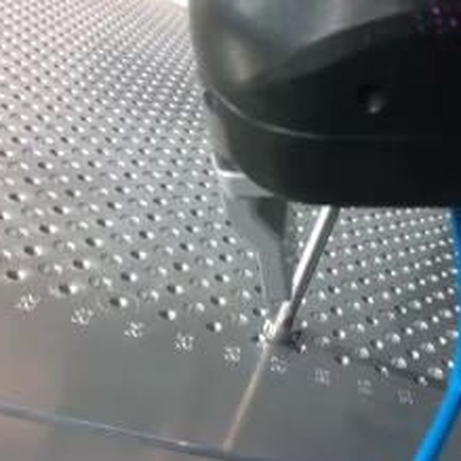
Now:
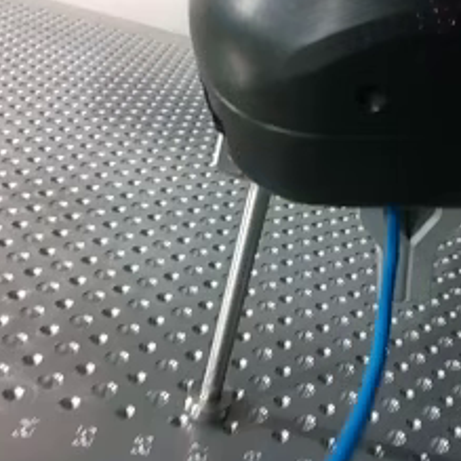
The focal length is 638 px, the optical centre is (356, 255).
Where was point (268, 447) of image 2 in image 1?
[333, 367]
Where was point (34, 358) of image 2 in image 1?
[130, 277]
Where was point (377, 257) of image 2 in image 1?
[402, 229]
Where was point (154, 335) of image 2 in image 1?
[226, 270]
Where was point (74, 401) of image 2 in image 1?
[170, 313]
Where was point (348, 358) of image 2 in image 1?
[388, 307]
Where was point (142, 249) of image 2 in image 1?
[201, 198]
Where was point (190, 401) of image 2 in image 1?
[268, 322]
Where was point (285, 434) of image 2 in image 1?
[345, 359]
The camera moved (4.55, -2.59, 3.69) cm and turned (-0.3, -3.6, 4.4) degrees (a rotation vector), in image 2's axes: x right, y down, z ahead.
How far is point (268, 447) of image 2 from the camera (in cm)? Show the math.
In image 1: (333, 367)
Lens distortion: small
With the camera's turn undone = (333, 367) rotated by (0.3, 3.6, -4.4) degrees = (382, 363)
Disparity in x = 382 - 268 = 114 px
Pixels from centre = 382 - 356 = 26 px
Depth = (focal length * move right - pixels from centre * move ahead) / disparity = (638 * 4.55 - 26 * 3.69) / 114 = (2902.9 - 95.94) / 114 = 2806.96 / 114 = 24.6 cm
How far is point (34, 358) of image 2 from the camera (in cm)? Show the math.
In image 1: (130, 277)
Lens distortion: small
With the camera's turn undone = (130, 277) rotated by (0.3, 3.6, -4.4) degrees = (176, 289)
Disparity in x = 176 - 34 = 142 px
Pixels from centre = 176 - 356 = -180 px
Depth = (focal length * move right - pixels from centre * move ahead) / disparity = (638 * 4.55 - (-180) * 3.69) / 142 = (2902.9 - (-664.2)) / 142 = 3567.1 / 142 = 25.1 cm
